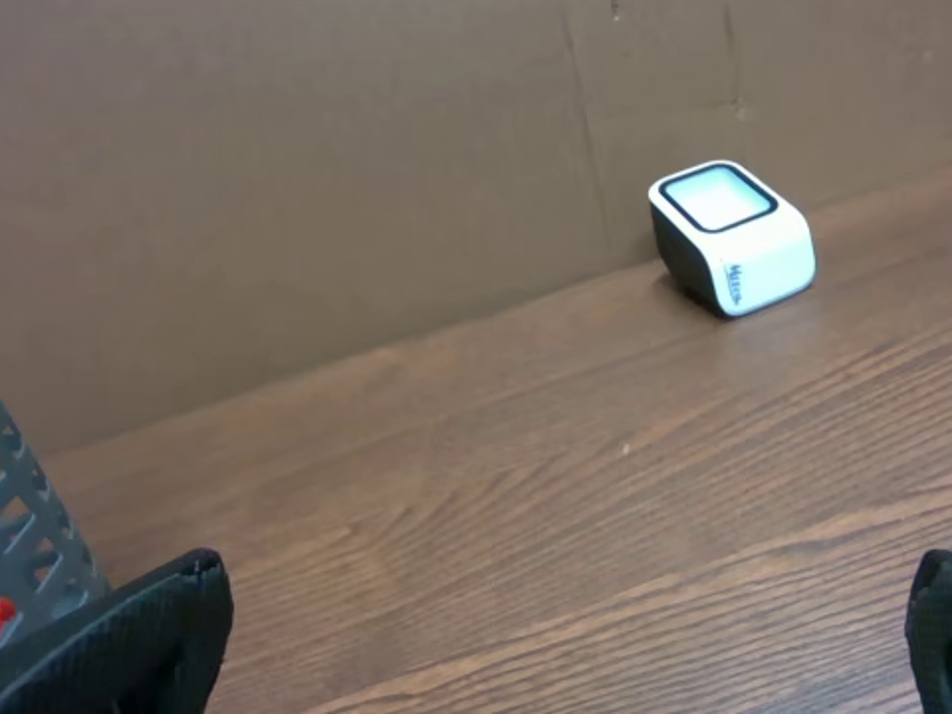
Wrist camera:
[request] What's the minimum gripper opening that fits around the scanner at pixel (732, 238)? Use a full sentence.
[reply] The scanner at pixel (732, 238) is roughly 4.4 in across.
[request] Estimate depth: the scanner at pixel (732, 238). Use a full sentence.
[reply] The estimated depth of the scanner at pixel (732, 238) from the camera is 19.1 in.
